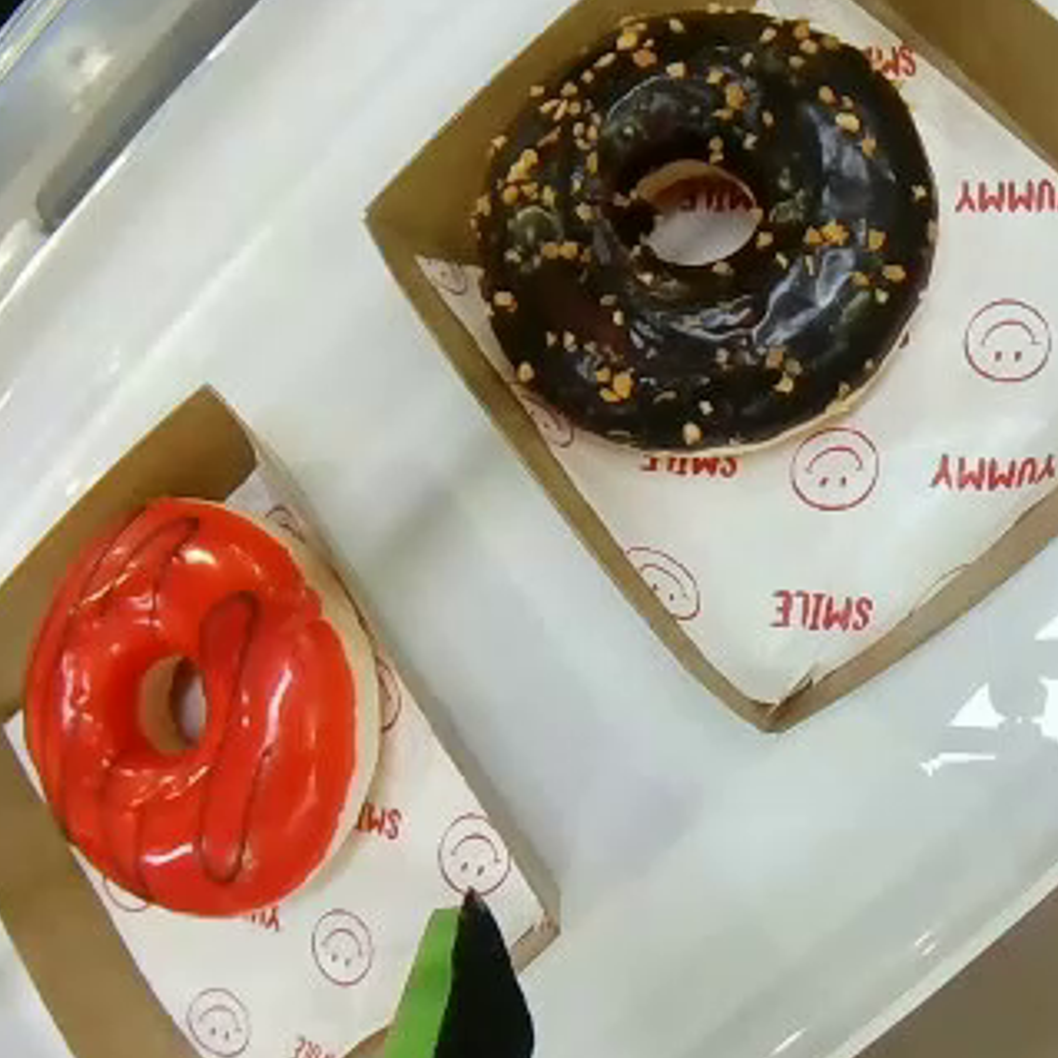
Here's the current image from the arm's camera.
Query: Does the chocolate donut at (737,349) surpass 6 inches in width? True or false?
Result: false
